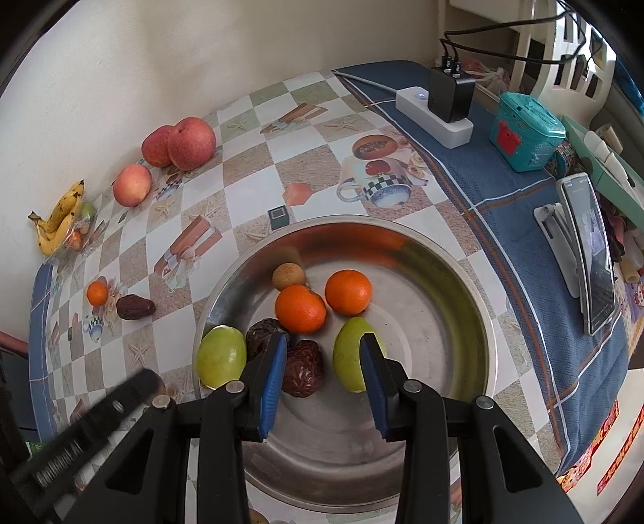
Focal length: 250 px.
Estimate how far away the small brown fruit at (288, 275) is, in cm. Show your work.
True size: about 2.9 cm
Endpoints: (271, 280), (304, 271)
Size in the image = sqrt((304 - 271)^2 + (280 - 271)^2) = 34 px
Distance from the camera = focal length * true size / size in the image = 250 * 2.9 / 34 = 21.3 cm
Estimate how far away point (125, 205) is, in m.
0.30
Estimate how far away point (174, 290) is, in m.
0.24
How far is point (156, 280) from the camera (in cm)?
25.2
